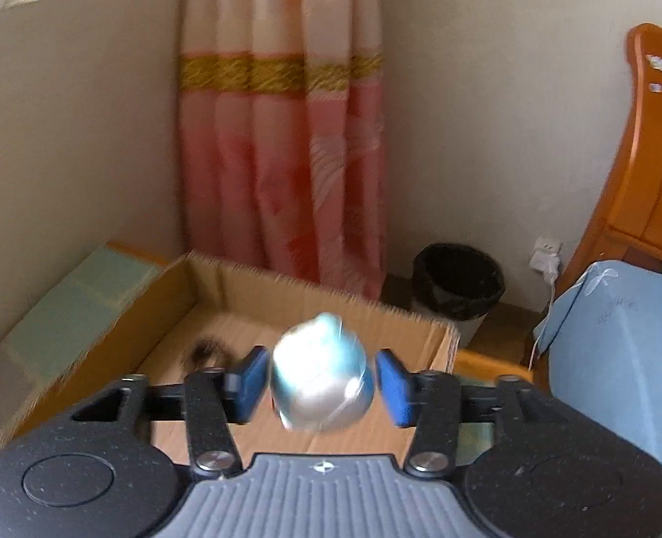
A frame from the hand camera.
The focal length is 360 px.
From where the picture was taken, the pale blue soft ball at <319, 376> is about 11.2 centimeters away.
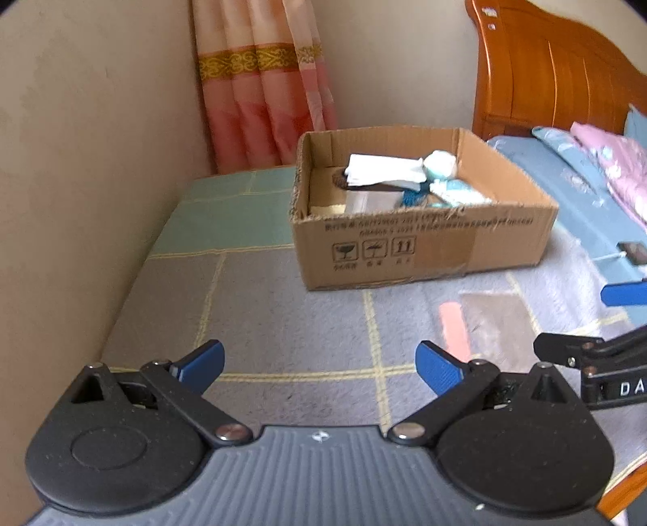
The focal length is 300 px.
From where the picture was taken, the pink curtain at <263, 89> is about 59.6 centimeters away.
